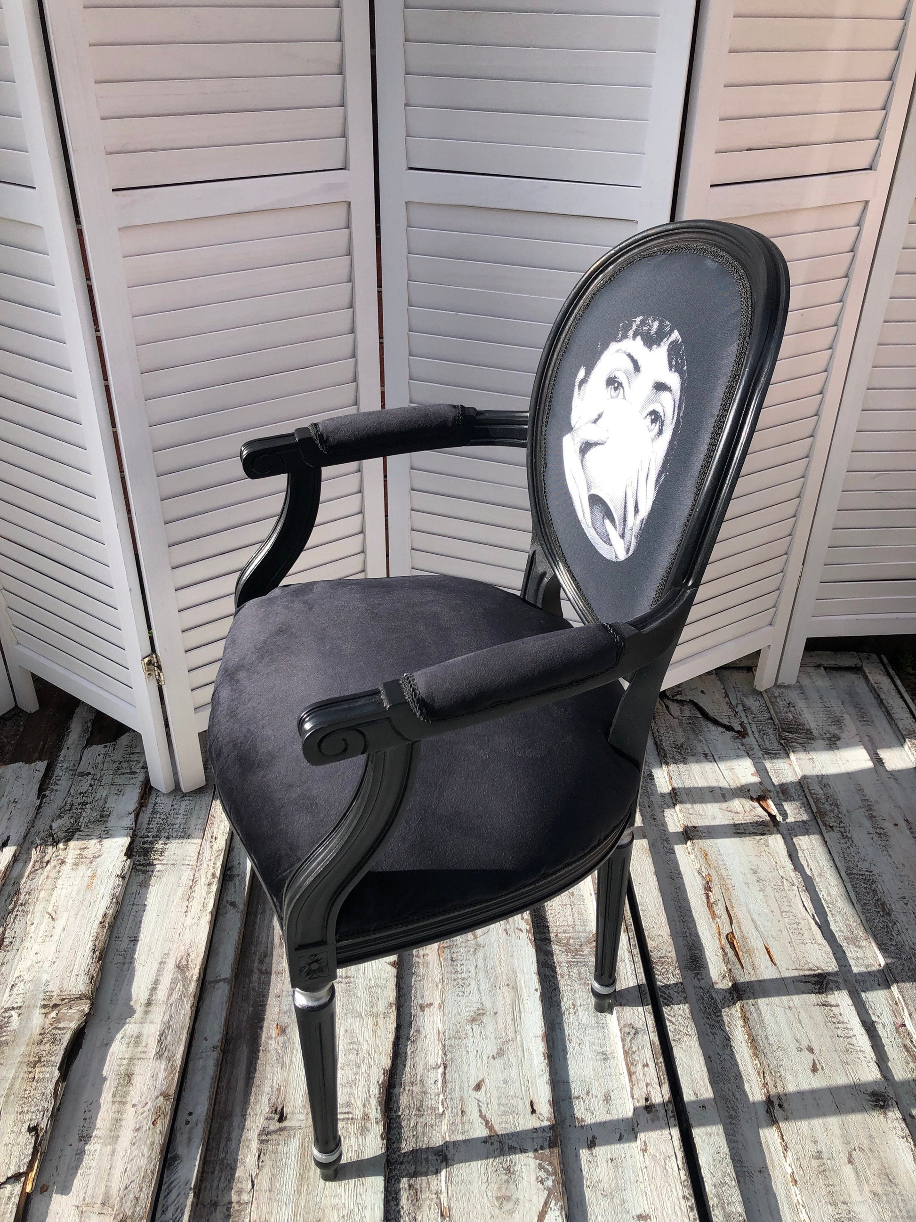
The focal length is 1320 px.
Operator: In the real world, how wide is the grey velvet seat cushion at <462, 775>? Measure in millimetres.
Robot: 465 millimetres, roughly.
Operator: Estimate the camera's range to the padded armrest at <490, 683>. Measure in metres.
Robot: Its depth is about 1.250 metres.
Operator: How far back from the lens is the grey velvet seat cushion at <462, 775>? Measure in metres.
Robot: Estimated at 1.409 metres.
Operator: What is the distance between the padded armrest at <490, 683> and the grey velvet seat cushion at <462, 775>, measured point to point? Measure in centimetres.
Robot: That's roughly 19.3 centimetres.
